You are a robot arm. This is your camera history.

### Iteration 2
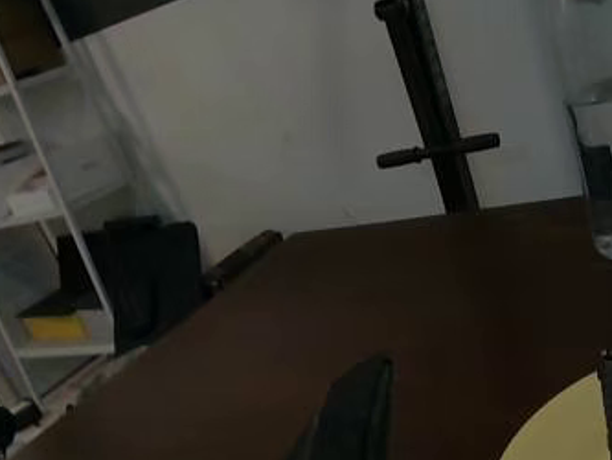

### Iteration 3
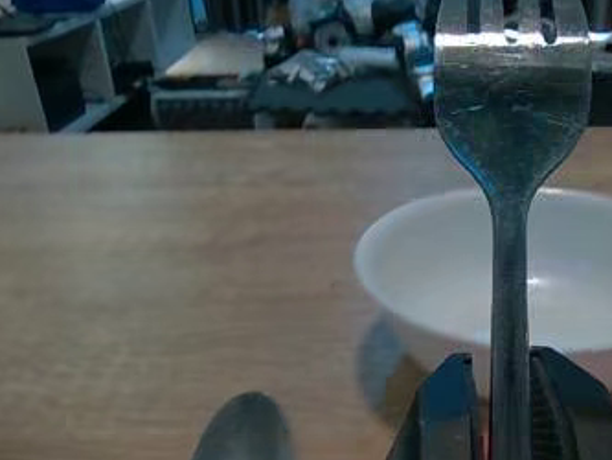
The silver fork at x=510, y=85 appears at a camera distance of thirteen centimetres.
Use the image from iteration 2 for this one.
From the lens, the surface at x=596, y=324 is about forty-two centimetres away.
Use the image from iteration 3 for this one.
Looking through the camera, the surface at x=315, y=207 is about forty-eight centimetres away.
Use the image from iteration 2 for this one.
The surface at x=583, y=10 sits forty-four centimetres from the camera.
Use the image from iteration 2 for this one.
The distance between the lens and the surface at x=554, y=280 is fifty centimetres.
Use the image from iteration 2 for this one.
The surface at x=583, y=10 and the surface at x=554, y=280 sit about eighteen centimetres from each other.
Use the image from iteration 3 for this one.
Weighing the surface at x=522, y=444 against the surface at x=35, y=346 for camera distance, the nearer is the surface at x=522, y=444.
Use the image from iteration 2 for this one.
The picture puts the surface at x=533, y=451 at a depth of thirty-two centimetres.
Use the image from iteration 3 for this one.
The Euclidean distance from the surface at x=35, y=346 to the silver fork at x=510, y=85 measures twenty-nine centimetres.
